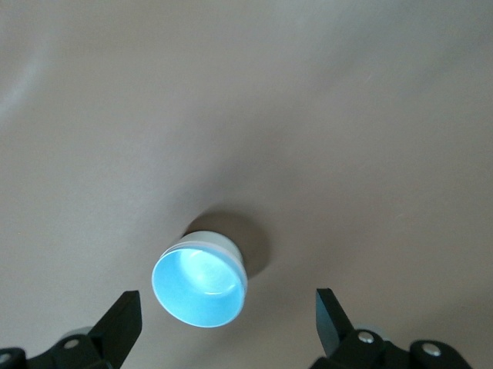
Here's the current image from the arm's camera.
Prompt: Distance between end-effector fingertips and the blue bowl @ [199, 289], in cm? Number only.
Response: 26

